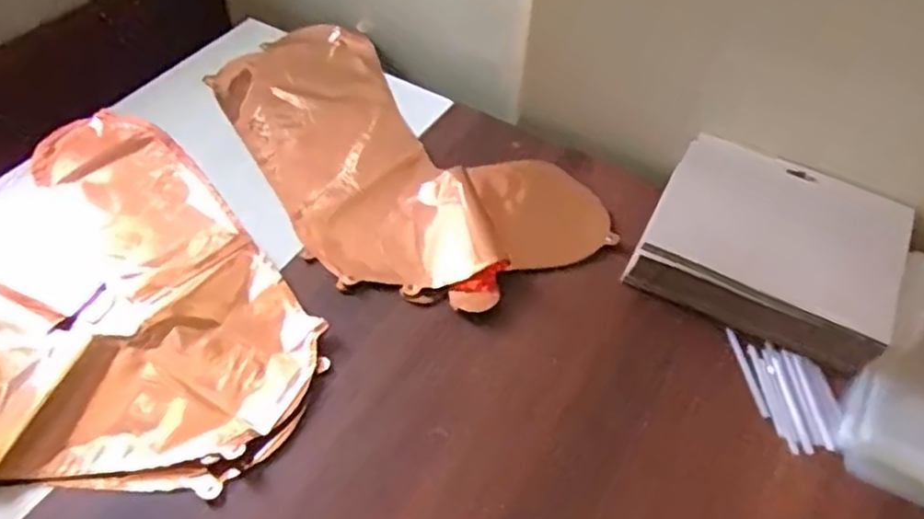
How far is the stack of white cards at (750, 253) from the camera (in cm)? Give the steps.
Endpoints: (650, 217), (895, 321)
True size ≈ 22.3 cm
Size in the image = √((895 - 650)² + (321 - 217)²) = 266 px
Focal length ≈ 680 px
Depth = focal length × true size / size in the image = 680 × 22.3 / 266 = 57.0 cm
